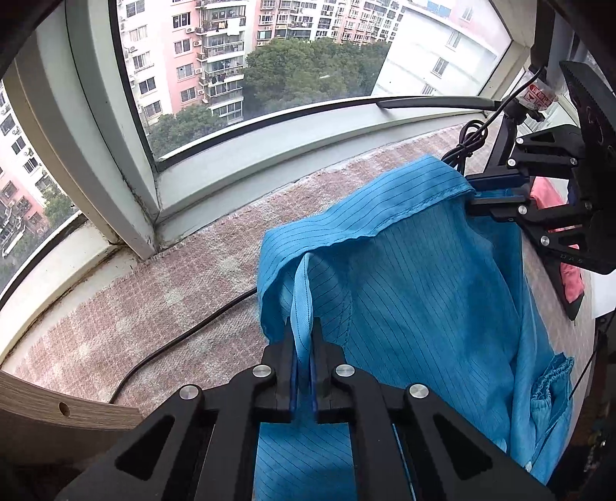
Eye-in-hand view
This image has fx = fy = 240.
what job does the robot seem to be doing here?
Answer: handling or folding a shirt
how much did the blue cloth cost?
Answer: i can't tell its price from a photo.
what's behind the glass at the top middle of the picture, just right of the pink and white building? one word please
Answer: trees
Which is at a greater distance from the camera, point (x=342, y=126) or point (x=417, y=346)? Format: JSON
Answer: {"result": "point (x=342, y=126)"}
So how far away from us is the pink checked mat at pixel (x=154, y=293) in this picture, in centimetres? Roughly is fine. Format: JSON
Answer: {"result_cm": 15}
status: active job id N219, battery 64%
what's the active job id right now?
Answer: it's N219
